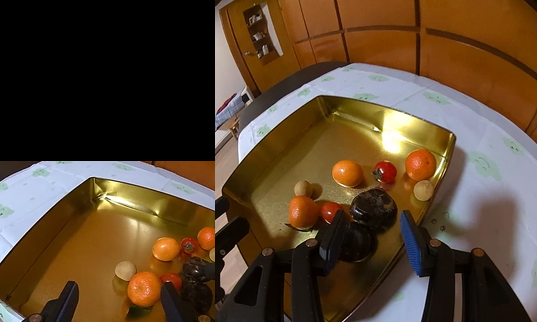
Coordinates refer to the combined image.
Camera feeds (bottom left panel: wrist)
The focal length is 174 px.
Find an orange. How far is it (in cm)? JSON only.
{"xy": [144, 288], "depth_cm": 18.0}
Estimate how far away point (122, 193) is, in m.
0.330
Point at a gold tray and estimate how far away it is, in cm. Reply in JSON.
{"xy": [52, 236], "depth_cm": 25.3}
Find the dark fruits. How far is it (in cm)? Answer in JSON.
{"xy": [198, 293], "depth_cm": 18.7}
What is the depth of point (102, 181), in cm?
32.5
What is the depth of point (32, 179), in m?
0.398
